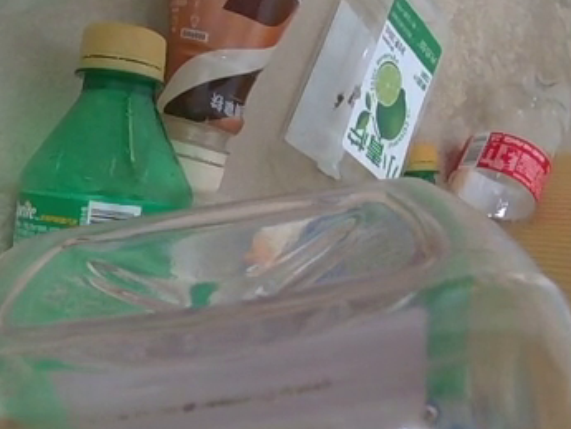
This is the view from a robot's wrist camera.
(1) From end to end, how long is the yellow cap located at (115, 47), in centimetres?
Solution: 2.9
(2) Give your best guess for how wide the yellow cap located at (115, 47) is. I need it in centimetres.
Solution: 1.6
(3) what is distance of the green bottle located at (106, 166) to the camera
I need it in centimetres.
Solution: 21.1
